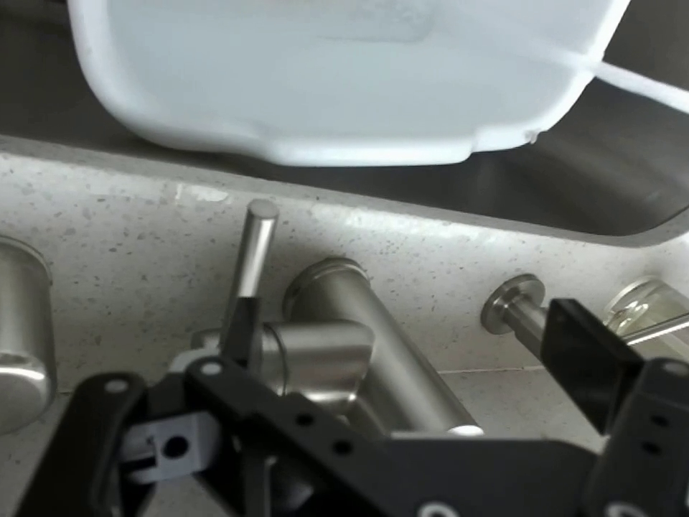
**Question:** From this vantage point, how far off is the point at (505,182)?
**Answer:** 0.439 meters

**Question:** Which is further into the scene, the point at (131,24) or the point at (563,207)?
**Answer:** the point at (563,207)

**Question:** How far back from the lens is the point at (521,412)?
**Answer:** 0.419 meters

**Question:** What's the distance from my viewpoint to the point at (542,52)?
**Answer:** 0.361 meters

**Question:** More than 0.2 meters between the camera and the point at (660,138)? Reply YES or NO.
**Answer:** YES

